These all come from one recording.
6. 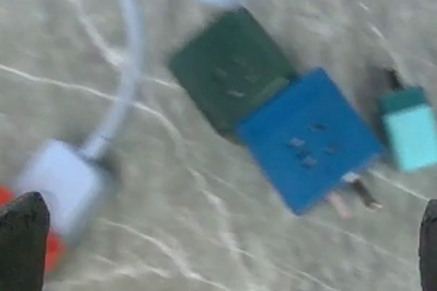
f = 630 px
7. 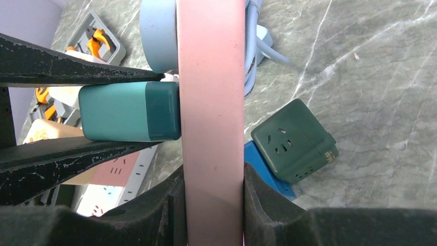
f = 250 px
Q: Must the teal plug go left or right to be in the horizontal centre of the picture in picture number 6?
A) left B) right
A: A)
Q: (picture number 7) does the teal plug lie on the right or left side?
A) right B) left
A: B)
